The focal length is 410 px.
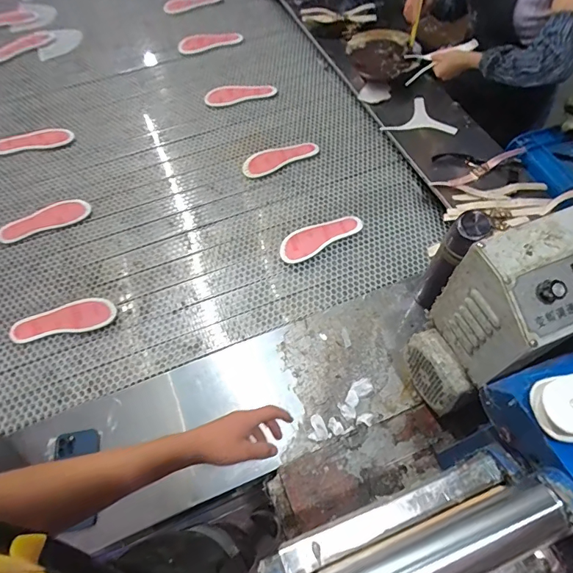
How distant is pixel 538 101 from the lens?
3.900ft

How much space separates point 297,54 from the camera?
1.364 m

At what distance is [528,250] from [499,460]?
0.254 meters

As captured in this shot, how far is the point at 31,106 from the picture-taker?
4.152 feet

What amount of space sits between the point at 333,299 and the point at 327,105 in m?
0.634

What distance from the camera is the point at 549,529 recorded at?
386mm

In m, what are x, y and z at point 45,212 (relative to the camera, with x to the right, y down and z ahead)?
(-0.604, -0.185, 1.031)

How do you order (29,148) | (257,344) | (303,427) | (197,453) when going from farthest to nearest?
(29,148)
(257,344)
(303,427)
(197,453)

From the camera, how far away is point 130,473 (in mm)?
491

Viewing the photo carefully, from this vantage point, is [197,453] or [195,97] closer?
[197,453]

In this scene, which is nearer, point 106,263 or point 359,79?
point 106,263

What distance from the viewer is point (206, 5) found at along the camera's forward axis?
133.3 centimetres

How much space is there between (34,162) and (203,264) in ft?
1.952

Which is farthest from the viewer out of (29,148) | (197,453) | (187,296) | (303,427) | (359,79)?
(359,79)

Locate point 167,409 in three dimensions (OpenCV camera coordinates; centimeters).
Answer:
(-22.6, 23.4, 78.2)

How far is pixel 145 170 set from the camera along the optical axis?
1108 mm

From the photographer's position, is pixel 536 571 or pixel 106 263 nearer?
pixel 536 571

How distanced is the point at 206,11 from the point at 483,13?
85.2 centimetres

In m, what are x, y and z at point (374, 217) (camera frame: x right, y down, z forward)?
(0.224, -0.175, 1.049)

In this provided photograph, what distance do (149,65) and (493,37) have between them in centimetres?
101.3

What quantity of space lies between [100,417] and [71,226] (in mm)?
501

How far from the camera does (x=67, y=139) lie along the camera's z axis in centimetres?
113.8

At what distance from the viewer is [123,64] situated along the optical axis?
1.194 m
